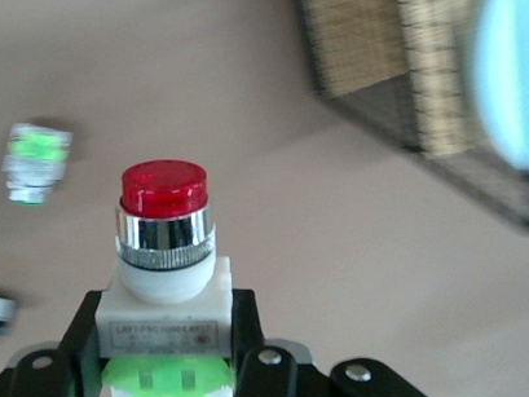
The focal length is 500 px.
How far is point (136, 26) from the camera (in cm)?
39.8
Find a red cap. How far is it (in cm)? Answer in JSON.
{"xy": [162, 188], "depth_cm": 13.3}
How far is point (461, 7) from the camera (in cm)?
27.1
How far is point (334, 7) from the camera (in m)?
0.40
